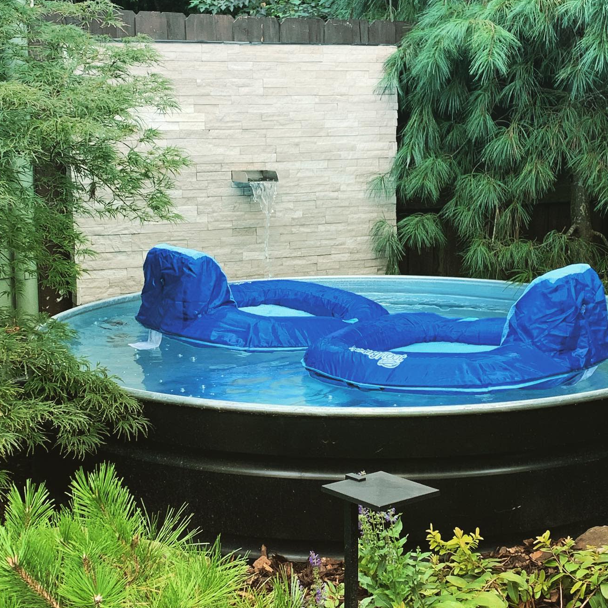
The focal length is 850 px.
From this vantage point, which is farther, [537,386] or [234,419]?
[537,386]

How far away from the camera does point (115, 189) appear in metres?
2.92

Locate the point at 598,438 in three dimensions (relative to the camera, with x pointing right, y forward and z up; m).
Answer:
(1.13, 3.23, -0.51)

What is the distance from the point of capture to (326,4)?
10180 millimetres

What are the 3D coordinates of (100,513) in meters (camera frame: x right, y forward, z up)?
(-0.33, 1.38, -0.34)

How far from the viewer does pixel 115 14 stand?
310 cm

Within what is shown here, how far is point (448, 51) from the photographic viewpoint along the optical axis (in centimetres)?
629

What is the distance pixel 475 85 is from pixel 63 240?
15.2ft

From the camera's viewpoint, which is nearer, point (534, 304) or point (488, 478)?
point (488, 478)

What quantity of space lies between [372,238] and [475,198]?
3.35 ft

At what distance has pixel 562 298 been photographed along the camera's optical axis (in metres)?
3.94

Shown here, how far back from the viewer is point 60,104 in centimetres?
249

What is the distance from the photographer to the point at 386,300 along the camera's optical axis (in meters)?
6.02

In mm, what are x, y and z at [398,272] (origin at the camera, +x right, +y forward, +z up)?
(812, 7252, 275)

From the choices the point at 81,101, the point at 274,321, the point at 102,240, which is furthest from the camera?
the point at 102,240

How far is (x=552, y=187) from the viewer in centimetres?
659

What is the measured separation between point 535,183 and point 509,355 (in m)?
2.89

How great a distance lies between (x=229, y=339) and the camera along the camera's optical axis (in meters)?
4.63

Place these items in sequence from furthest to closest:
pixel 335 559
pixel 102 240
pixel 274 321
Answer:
pixel 102 240 → pixel 274 321 → pixel 335 559

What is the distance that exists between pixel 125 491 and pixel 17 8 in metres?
1.87

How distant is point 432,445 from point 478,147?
4.30 m

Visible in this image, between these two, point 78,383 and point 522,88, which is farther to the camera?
point 522,88

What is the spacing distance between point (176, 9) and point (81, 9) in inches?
405
